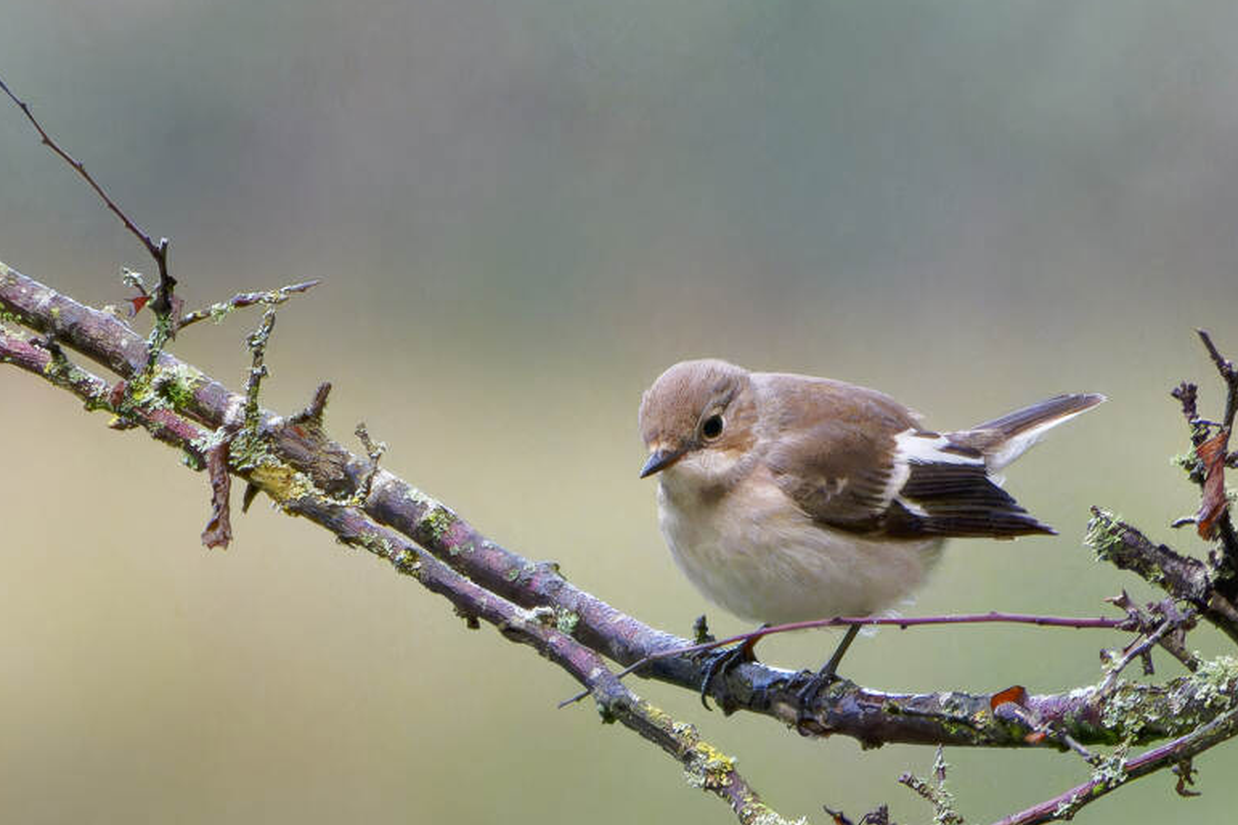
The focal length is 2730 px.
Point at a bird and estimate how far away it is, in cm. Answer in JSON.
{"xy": [819, 491], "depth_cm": 61.1}
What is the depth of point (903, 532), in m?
0.61
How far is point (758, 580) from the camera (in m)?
0.60
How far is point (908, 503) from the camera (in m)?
0.61
